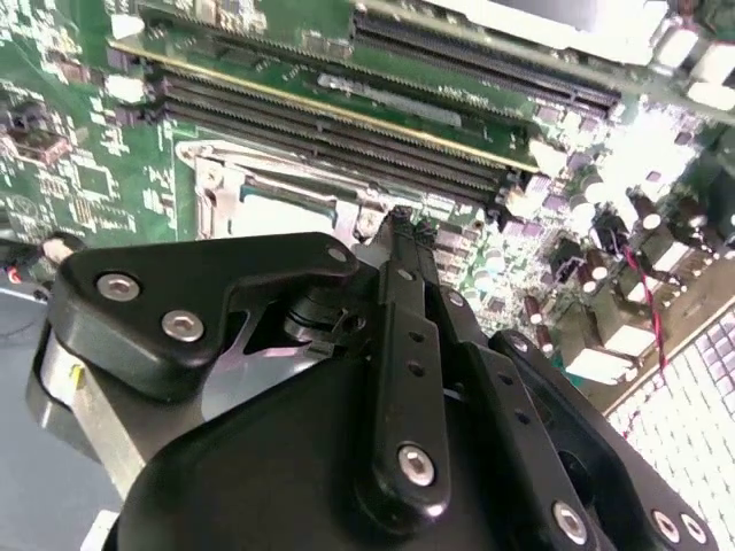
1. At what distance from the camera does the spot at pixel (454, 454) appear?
~77 mm.
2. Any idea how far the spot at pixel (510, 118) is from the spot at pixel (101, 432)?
~151 mm.
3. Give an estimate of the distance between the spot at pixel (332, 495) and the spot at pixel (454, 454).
~25 mm.
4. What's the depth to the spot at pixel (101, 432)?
~69 mm.
